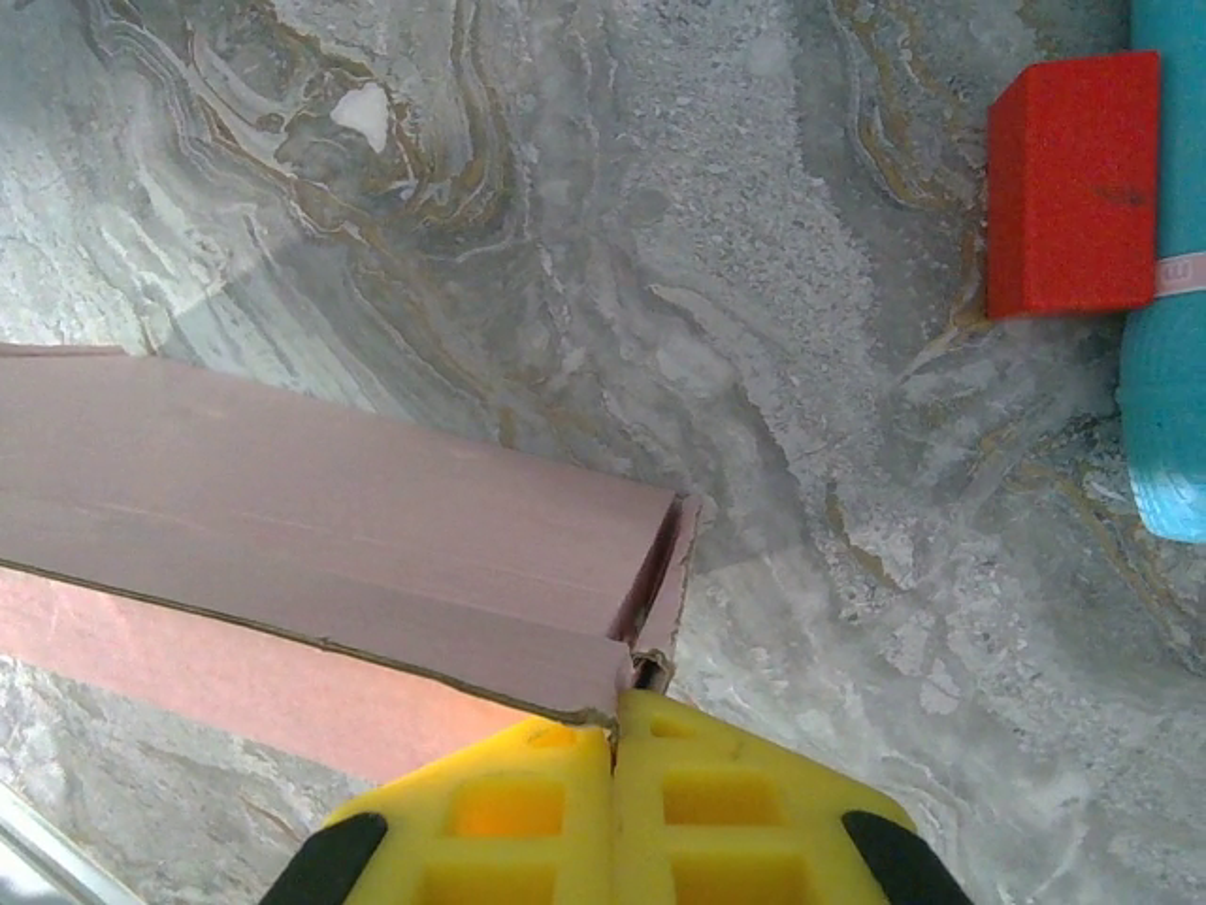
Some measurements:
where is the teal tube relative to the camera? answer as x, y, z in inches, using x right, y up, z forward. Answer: 5.3, 0.6, 7.0
